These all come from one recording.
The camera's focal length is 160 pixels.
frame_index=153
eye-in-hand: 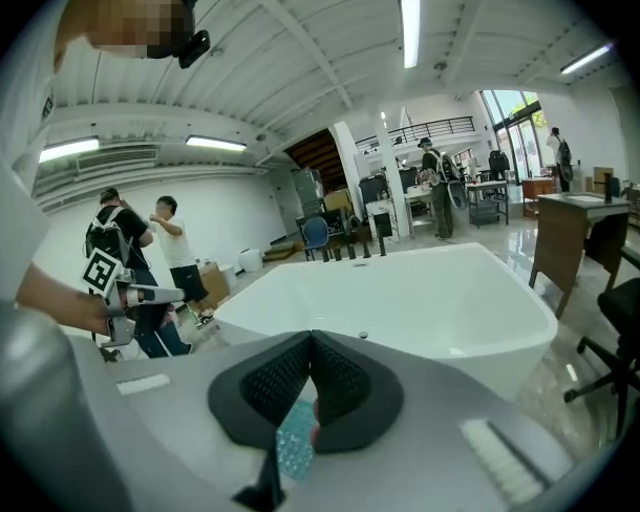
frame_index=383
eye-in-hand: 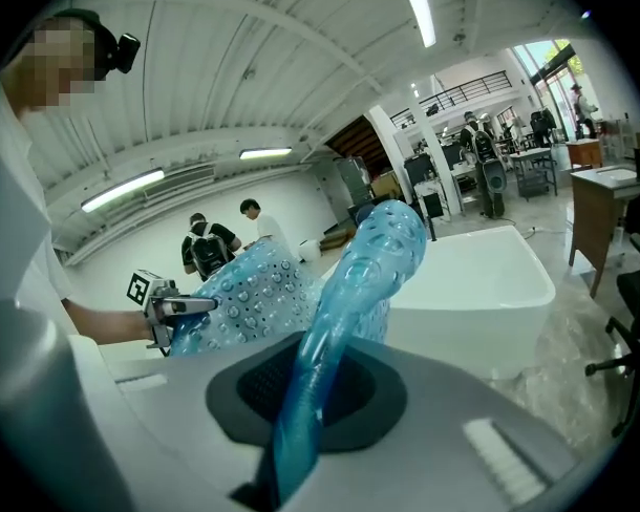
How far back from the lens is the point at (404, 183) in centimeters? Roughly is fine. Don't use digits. three hundred ninety-three centimetres
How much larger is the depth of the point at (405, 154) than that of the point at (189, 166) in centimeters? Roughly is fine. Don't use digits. two hundred thirty-one centimetres
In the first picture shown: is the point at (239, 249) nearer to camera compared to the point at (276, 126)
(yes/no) no
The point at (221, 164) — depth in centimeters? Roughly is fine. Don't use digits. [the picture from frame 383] three hundred twenty-seven centimetres
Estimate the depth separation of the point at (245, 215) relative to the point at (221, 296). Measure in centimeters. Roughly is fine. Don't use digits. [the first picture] one hundred eighty-seven centimetres
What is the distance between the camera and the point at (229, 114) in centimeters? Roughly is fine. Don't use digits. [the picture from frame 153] two hundred twenty-two centimetres
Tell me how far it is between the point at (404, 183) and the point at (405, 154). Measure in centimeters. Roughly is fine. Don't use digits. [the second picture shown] one hundred eighty-three centimetres
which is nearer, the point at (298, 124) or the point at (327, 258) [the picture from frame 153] the point at (327, 258)
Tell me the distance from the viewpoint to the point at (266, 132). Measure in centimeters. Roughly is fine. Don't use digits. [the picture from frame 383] two hundred seventy-eight centimetres
